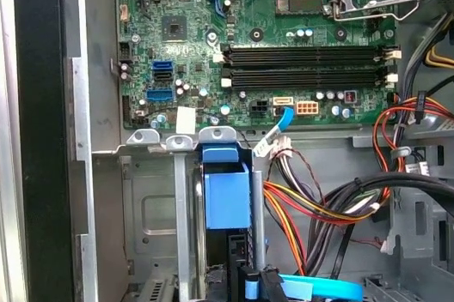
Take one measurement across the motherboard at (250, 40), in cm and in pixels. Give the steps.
Real size ~ 24.9 cm
Opposite edges: (119, 40), (395, 40)
Size in pixels = 395 - 119 = 276 px
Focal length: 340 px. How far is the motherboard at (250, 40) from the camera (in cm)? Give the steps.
Depth = focal length * real size / size in pixels = 340 * 24.9 / 276 = 30.7 cm
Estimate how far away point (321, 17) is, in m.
0.30
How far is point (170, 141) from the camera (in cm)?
15.8
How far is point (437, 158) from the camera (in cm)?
26.4
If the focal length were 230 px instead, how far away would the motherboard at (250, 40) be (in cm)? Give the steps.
Depth = focal length * real size / size in pixels = 230 * 24.9 / 276 = 20.8 cm
